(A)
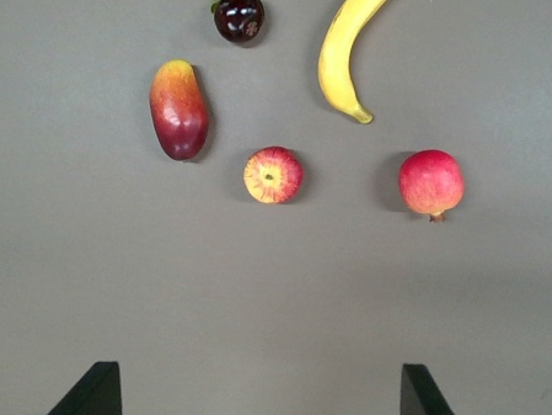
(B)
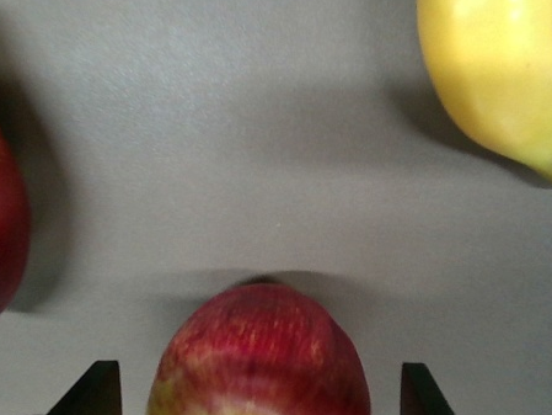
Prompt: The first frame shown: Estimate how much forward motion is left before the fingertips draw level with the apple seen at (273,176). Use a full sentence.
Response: The axial distance from the jaws to the apple seen at (273,176) is 0.404 meters.

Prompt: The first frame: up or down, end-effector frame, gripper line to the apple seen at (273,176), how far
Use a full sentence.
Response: In the gripper frame, the apple seen at (273,176)'s up/down displacement from the approach line is 0.064 meters up.

